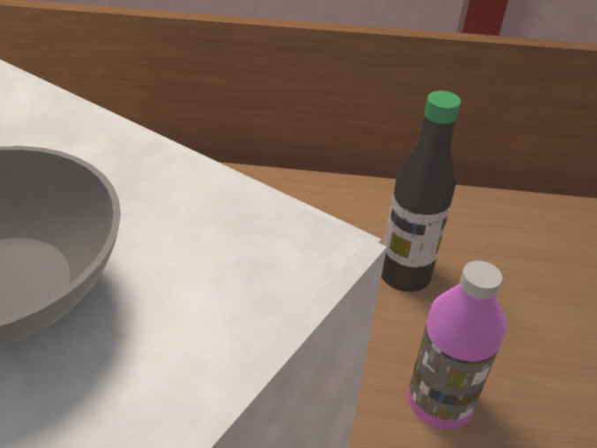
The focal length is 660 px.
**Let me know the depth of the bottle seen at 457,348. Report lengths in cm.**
around 54.6 centimeters

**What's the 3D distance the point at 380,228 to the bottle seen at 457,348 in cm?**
around 29.9 centimeters

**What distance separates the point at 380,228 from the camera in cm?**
around 82.8 centimeters

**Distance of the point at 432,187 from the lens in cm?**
around 65.3 centimeters

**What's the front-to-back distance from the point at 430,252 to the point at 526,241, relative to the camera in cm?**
around 10.9 centimeters

